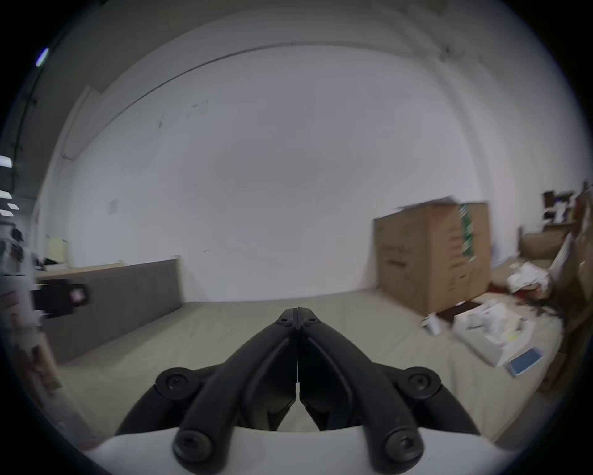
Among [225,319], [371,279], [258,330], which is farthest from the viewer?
[371,279]

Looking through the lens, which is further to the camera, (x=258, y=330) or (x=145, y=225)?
(x=145, y=225)

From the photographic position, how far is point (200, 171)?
127.4cm

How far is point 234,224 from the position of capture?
124.3cm

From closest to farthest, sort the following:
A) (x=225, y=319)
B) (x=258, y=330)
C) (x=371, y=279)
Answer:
(x=258, y=330), (x=225, y=319), (x=371, y=279)

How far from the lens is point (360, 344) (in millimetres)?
573

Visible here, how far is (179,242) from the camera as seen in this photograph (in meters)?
1.24

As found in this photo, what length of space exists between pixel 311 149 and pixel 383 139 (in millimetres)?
664

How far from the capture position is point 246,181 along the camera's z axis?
1.26 m

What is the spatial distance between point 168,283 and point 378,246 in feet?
5.04

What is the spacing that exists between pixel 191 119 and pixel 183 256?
4.510 feet

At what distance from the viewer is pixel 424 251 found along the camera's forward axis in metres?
0.63

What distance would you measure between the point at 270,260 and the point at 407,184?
1.26 m

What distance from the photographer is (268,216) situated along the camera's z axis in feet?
4.08

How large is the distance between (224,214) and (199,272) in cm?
49.4

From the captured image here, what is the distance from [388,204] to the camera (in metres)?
1.23

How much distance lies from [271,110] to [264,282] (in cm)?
144.5

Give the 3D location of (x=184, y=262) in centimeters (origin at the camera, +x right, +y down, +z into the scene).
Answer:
(-90.5, 20.1, 122.6)

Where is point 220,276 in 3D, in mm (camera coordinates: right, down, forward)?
(-570, 286, 1218)

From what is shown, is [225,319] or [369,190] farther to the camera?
[369,190]

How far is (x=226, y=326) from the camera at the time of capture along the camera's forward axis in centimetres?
84.6

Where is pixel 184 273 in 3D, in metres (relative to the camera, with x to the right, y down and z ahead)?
(-0.907, 0.291, 1.219)
